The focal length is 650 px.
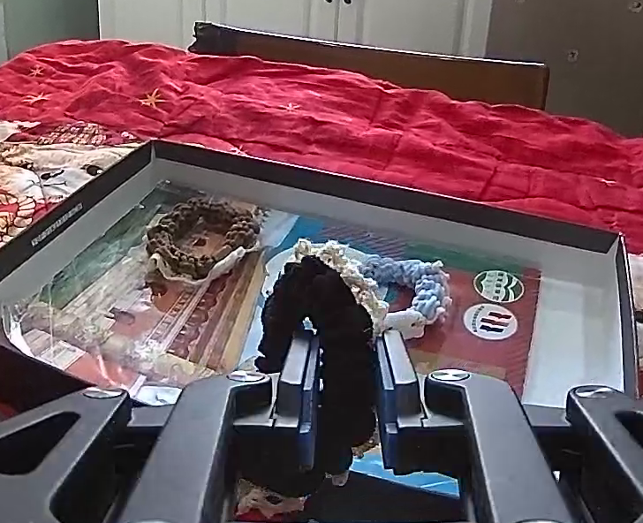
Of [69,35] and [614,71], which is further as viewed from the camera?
[69,35]

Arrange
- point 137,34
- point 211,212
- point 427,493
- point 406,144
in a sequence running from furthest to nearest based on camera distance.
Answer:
point 137,34, point 406,144, point 211,212, point 427,493

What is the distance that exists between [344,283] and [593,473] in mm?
81

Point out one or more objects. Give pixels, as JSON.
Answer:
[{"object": "black scrunchie", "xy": [323, 337]}]

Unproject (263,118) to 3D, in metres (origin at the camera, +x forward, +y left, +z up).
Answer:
(0.564, 0.051, 0.124)

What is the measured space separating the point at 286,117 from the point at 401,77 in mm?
282

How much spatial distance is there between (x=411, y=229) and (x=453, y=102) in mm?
242

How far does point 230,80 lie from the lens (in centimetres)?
64.8

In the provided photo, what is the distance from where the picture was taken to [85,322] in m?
0.333

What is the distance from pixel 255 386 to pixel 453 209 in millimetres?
314

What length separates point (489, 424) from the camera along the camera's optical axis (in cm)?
8.2

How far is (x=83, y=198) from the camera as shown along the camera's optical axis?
15.16 inches

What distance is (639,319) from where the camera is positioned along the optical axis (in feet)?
1.176

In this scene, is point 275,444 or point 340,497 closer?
point 275,444

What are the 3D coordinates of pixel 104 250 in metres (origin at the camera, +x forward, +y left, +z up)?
(0.387, 0.132, 0.005)

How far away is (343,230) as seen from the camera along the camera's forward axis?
417 mm

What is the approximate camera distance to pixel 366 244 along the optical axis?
1.329 ft

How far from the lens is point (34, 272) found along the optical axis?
350mm
